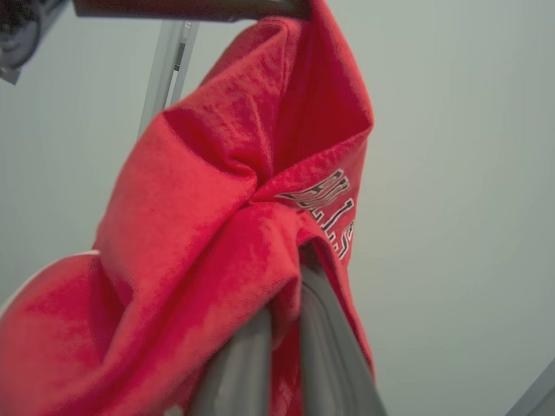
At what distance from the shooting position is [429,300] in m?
0.56

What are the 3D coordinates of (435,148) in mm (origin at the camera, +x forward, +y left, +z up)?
(516, -290, 110)

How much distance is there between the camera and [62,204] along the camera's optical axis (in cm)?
54.4

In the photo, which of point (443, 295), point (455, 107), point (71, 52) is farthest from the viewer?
point (443, 295)

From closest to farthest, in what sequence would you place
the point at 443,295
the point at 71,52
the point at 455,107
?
the point at 71,52 < the point at 455,107 < the point at 443,295

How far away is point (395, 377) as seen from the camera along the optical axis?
1.989ft

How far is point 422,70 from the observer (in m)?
0.50

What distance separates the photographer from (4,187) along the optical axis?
0.44m

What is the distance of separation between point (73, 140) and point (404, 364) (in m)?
0.80

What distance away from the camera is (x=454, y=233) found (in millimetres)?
530

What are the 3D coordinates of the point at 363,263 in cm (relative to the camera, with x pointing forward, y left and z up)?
(60.2, -18.2, -11.9)

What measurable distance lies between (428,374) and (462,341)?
10.3cm

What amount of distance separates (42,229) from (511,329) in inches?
35.83

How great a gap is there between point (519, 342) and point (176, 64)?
0.91 metres

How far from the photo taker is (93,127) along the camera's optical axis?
53.1 cm

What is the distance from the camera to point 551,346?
1.621 feet

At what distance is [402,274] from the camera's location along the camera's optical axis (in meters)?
0.58

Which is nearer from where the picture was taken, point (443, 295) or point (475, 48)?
point (475, 48)

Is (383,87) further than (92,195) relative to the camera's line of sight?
No

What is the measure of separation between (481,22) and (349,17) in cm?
22.3

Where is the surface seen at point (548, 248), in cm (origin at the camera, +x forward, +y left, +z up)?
(47.8, -47.1, -7.1)

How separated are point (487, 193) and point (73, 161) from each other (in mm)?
767

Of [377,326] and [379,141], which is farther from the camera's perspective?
[377,326]
